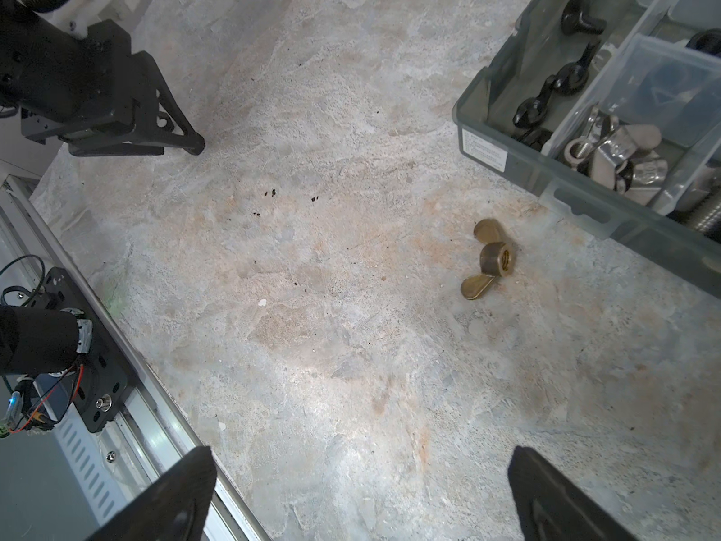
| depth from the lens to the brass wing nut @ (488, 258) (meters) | 0.214 |
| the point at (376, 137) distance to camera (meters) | 0.288 |
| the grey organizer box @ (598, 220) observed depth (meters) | 0.187 |
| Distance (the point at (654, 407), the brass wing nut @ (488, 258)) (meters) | 0.130 |
